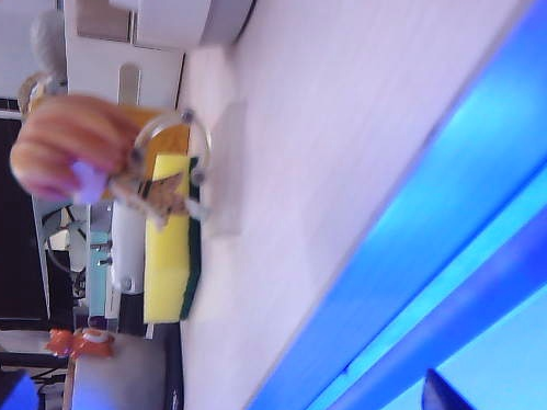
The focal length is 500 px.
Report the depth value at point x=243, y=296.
approx. 20.4 cm
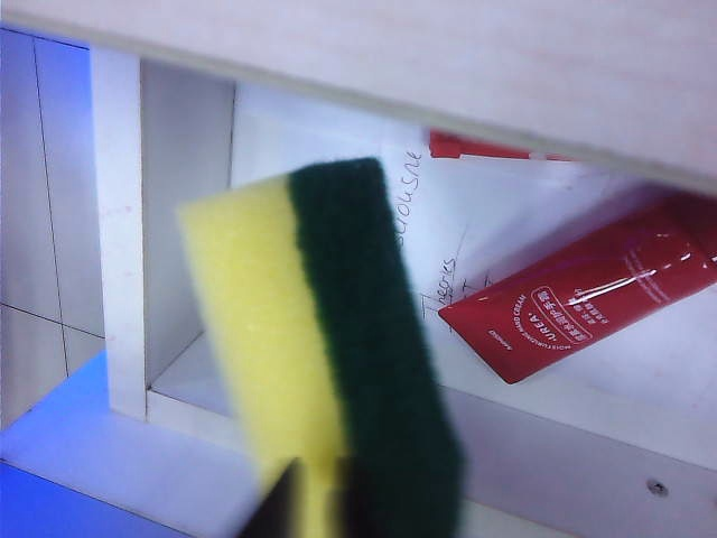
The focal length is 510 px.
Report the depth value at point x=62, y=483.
approx. 20.0 cm
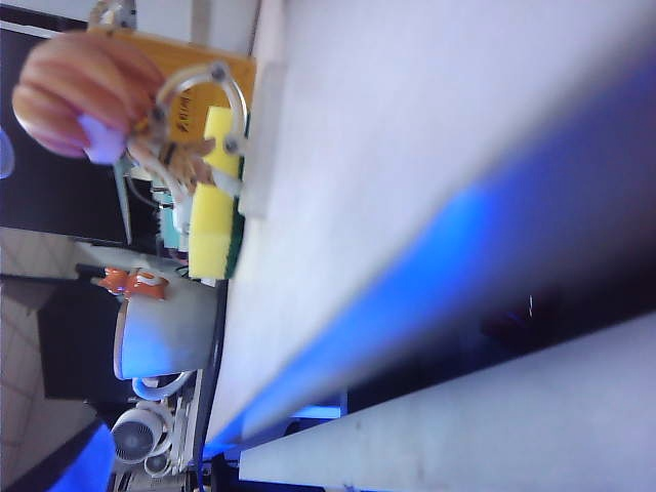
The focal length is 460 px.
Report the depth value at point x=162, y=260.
approx. 148.1 cm
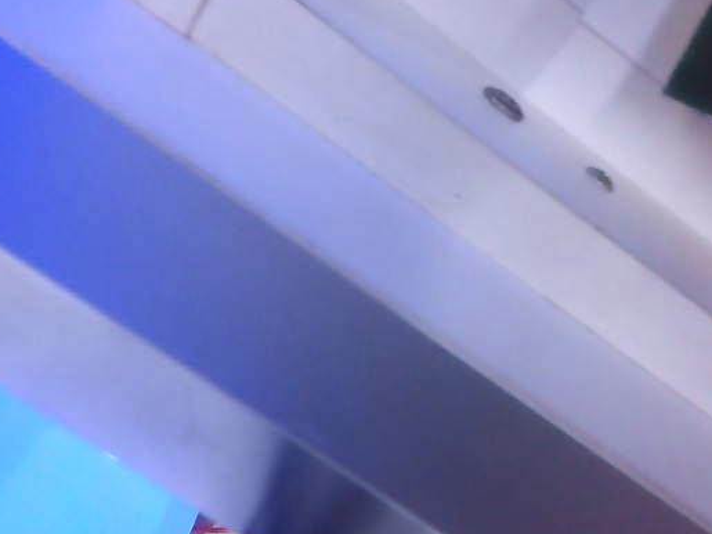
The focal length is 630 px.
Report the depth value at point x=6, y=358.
approx. 7.9 cm
